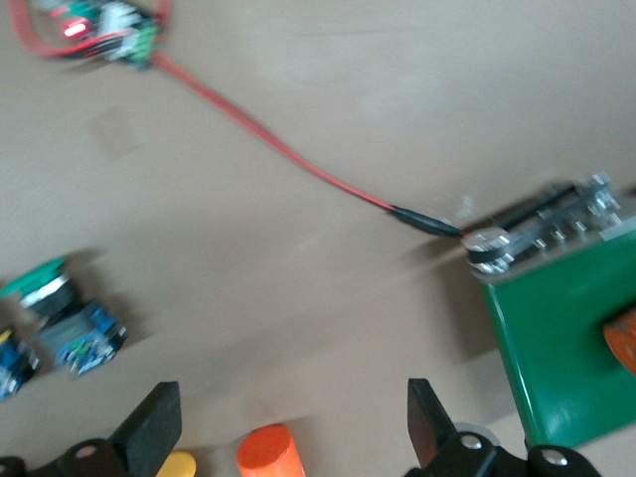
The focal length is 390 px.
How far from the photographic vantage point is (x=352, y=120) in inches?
10.87

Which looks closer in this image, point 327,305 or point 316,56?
point 316,56

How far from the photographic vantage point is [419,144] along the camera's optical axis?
286 millimetres

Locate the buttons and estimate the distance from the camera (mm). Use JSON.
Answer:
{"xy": [72, 324], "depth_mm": 257}

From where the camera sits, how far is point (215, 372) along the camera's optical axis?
1.010 ft

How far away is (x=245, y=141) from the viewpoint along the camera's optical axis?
271 mm

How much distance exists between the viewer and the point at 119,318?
0.289 meters

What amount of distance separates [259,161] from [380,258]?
11.8 cm

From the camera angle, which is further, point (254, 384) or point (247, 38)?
point (254, 384)

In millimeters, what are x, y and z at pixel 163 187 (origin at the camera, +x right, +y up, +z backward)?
(-111, 39, -271)

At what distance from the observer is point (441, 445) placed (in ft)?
0.357

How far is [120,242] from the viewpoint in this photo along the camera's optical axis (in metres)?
0.277

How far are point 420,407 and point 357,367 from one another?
0.198m

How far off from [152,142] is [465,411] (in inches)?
13.44

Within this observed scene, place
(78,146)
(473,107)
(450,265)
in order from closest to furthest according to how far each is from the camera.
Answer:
(78,146) → (473,107) → (450,265)

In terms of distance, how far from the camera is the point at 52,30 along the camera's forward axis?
0.787 ft

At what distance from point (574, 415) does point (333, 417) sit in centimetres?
18.2

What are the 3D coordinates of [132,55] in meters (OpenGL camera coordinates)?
(-0.120, 0.119, -0.243)
